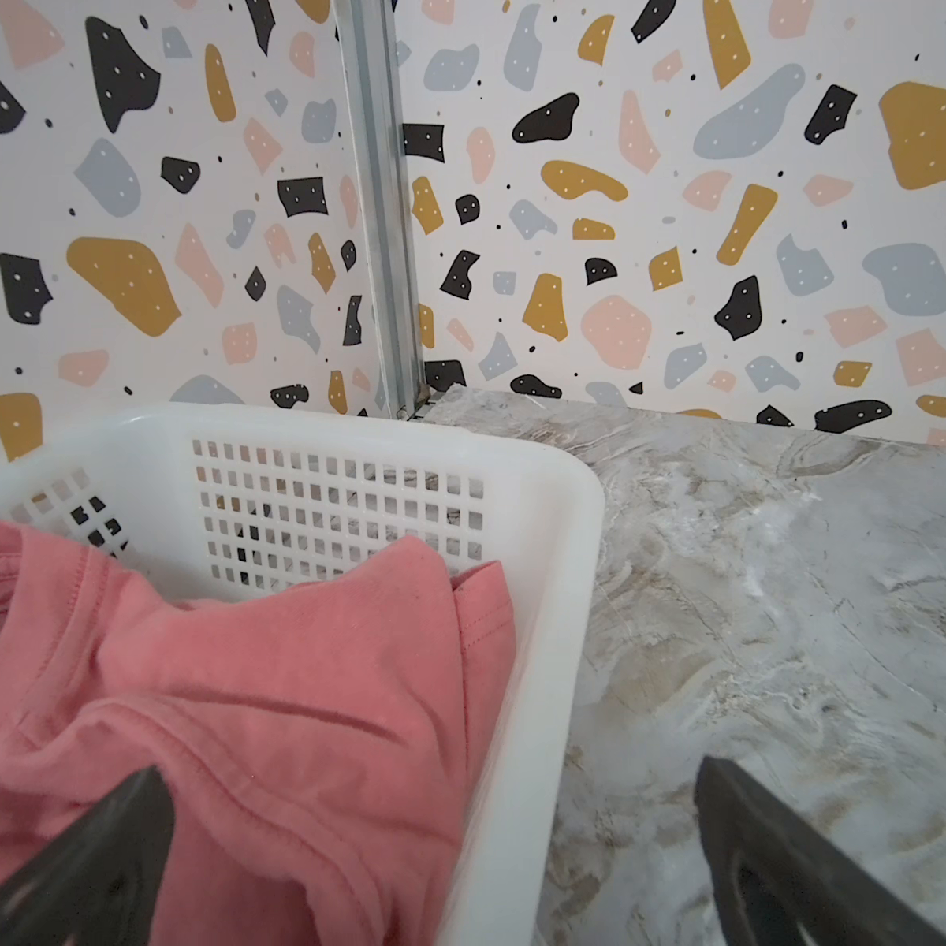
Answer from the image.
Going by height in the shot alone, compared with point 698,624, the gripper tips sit lower.
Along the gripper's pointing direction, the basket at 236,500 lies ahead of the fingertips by 197 millimetres.
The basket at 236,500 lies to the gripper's left.
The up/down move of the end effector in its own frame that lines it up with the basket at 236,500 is 45 millimetres down.
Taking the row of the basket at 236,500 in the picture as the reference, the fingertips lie below it.
